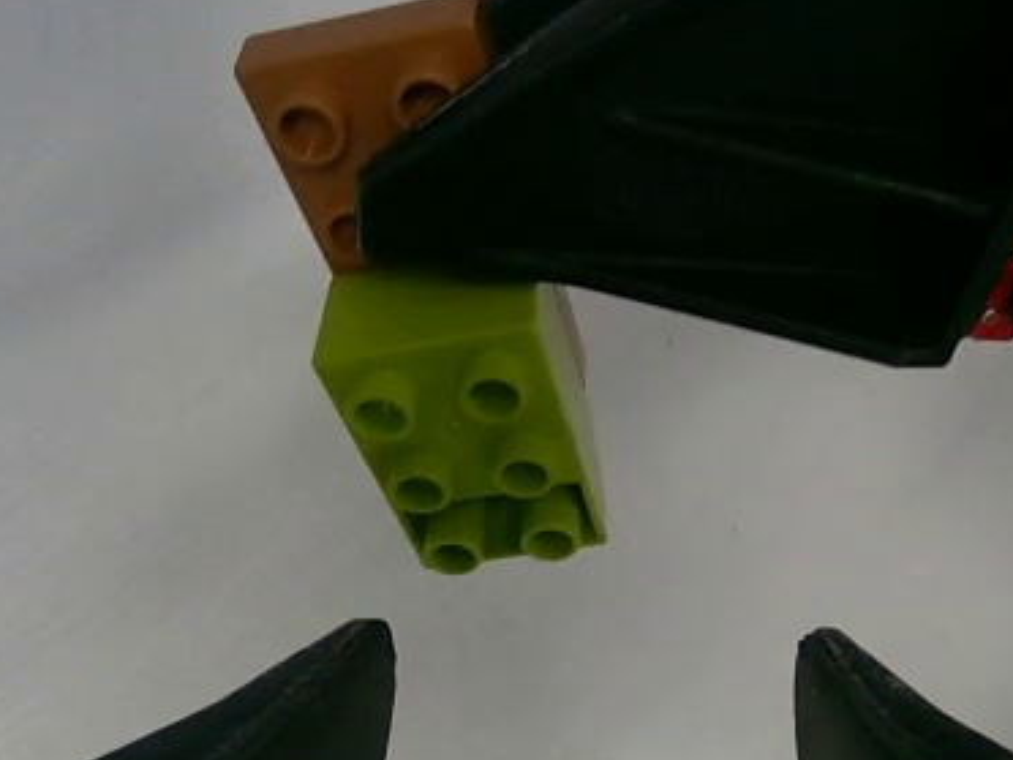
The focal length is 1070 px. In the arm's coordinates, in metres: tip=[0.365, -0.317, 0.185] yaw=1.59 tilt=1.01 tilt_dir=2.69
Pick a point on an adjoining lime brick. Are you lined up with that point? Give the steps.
Adjoining lime brick: at (453, 380)
Where the gripper would land if it went straight down: (253, 574)
Offset right in the picture ≈ -0.018 m, after correcting for the viewing angle (in raw pixels, the point is right of the landing spot)
Offset up in the picture ≈ 0.036 m
Picture right, in the arm's axes = (cos(yaw), sin(yaw)) = (cos(1.59), sin(1.59)) = (-0.019, 1.000)
Picture up, in the arm's axes = (-sin(yaw), cos(yaw)) = (-1.000, -0.019)
Move = offset right × picture right + offset up × picture up = -0.018 × (-0.019, 1.000) + 0.036 × (-1.000, -0.019) = (-0.036, -0.019) m
Target = tip + move = (0.365, -0.317) + (-0.036, -0.019) = (0.329, -0.336) m
Length of the move = √((-0.036)² + (-0.019)²) = 0.041 m
Lined up (within 0.02 m)? 0.041 ≥ 0.02, so no
